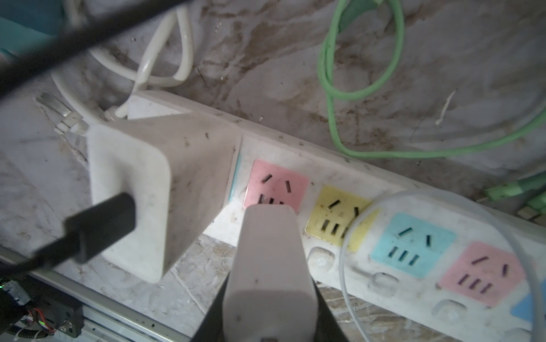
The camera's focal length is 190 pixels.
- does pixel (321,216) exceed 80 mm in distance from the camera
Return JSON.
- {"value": true}
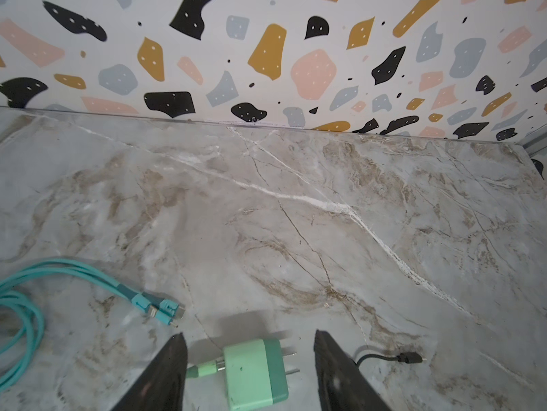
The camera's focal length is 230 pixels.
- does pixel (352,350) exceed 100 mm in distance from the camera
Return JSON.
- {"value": true}
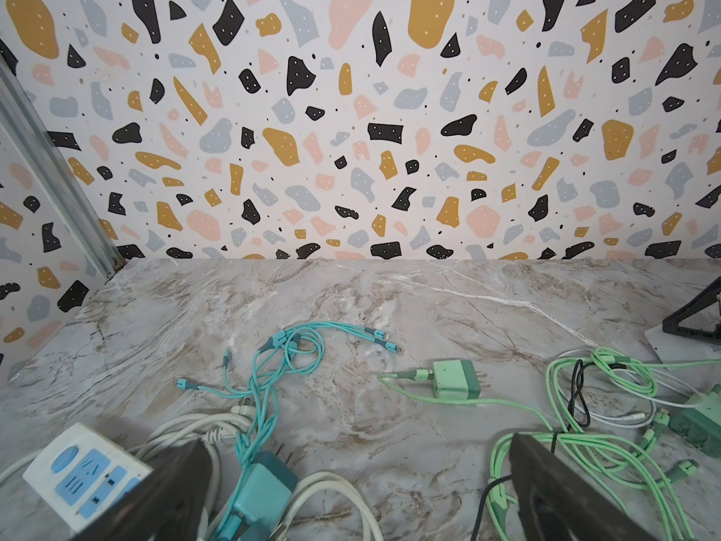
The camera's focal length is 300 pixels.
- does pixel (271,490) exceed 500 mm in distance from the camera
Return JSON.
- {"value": false}
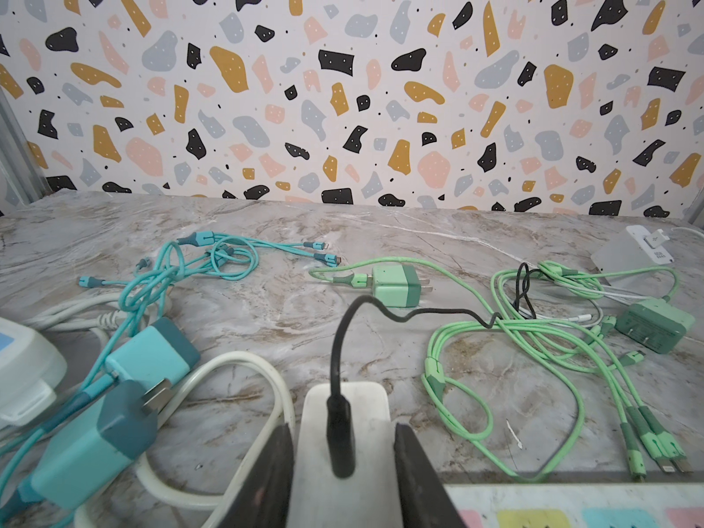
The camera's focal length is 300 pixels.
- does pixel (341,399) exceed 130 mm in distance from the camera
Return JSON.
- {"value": false}
